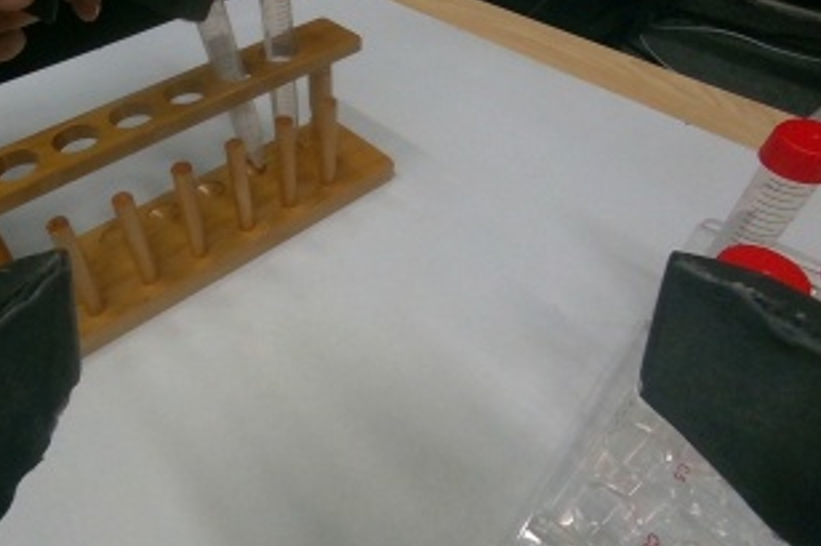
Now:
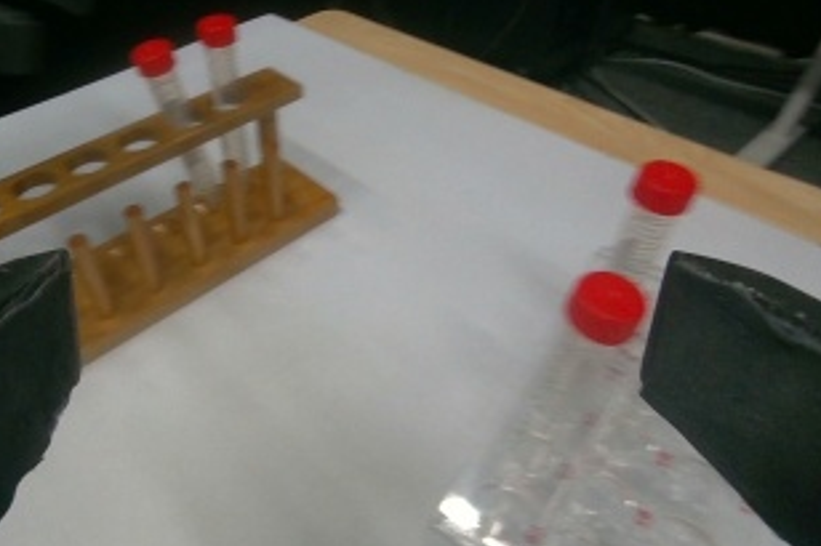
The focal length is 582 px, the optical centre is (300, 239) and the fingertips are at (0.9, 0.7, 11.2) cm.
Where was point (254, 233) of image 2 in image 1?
[304, 197]
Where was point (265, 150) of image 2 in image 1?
[315, 108]
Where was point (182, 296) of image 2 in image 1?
[228, 263]
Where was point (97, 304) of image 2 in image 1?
[140, 269]
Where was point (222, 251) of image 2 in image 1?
[271, 216]
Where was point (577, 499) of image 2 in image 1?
[693, 501]
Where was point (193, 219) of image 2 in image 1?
[242, 180]
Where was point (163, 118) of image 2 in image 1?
[213, 69]
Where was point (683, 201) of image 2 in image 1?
out of view
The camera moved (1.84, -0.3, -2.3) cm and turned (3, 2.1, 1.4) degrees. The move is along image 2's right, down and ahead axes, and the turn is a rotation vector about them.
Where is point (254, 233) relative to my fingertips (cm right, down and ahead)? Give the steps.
Match in image 1: (304, 197)
Lens distortion: small
With the camera's turn undone = (304, 197) rotated by (-3, -2.1, -1.4) degrees = (282, 228)
Parallax in x = 282 - 254 = 28 px
Pixels from centre = 282 - 300 = -18 px
Depth = (focal length * move right - pixels from centre * move ahead) / parallax = (582 * 1.84 - (-18) * (-2.3)) / 28 = (1070.88 - 41.4) / 28 = 1029.48 / 28 = 36.8 cm
Right of the camera = (x - centre x) * depth / focal length = (254 - 300) * 36.8 / 582 = -2.9 cm
Down from the camera = (y - centre y) * depth / focal length = (233 - 239) * 36.8 / 582 = -0.4 cm
Offset = (right, down, depth) - fingertips = (-2.9, -0.4, 36.8) - (0.9, 0.7, 11.2) = (-3.8, -1.1, 25.6) cm
Between the fingers? no
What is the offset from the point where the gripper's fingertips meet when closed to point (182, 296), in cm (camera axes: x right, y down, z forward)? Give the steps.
Match in image 1: (228, 263)
Lens distortion: small
With the camera's turn undone = (228, 263) rotated by (-3, -2.1, -1.4) degrees = (207, 296)
Parallax in x = 207 - 182 = 25 px
Pixels from centre = 207 - 300 = -93 px
Depth = (focal length * move right - pixels from centre * move ahead) / parallax = (582 * 1.84 - (-93) * (-2.3)) / 25 = (1070.88 - 213.9) / 25 = 856.98 / 25 = 34.3 cm
Right of the camera = (x - centre x) * depth / focal length = (182 - 300) * 34.3 / 582 = -7.0 cm
Down from the camera = (y - centre y) * depth / focal length = (296 - 239) * 34.3 / 582 = 3.4 cm
Offset = (right, down, depth) - fingertips = (-7.0, 3.4, 34.3) - (0.9, 0.7, 11.2) = (-7.9, 2.7, 23.1) cm
Between the fingers? no
